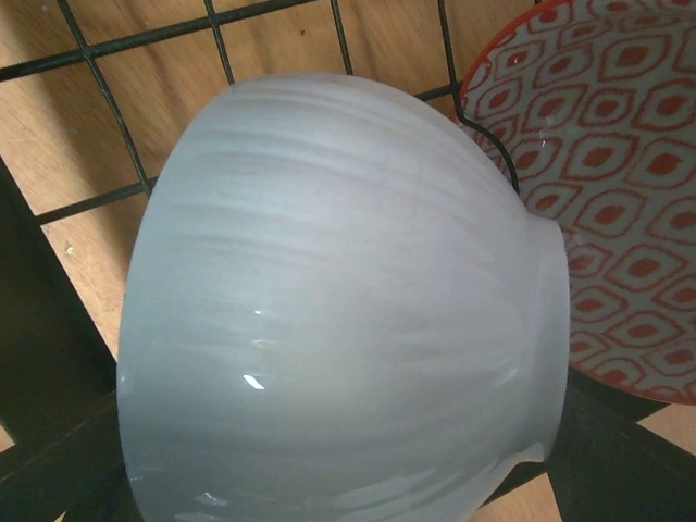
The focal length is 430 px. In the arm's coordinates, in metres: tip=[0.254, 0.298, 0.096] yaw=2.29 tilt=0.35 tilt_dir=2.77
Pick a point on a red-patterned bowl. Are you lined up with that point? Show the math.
Red-patterned bowl: pixel (583, 87)
Going straight down, the gripper lands at: (347, 409)
Offset right in the picture: about 0.099 m
Offset up in the picture: about 0.075 m
Picture right, in the arm's axes = (cos(yaw), sin(yaw)) = (cos(2.29), sin(2.29)) = (-0.659, 0.752)
Picture up, in the arm's axes = (-sin(yaw), cos(yaw)) = (-0.752, -0.659)
Move = offset right * picture right + offset up * picture up = 0.099 * (-0.659, 0.752) + 0.075 * (-0.752, -0.659) = (-0.122, 0.025) m
Target = tip + move = (0.254, 0.298) + (-0.122, 0.025) = (0.132, 0.323) m
Length of the move = sqrt((-0.122)^2 + 0.025^2) = 0.125 m
Lined up (within 0.02 m)? 0.125 >= 0.02, so no
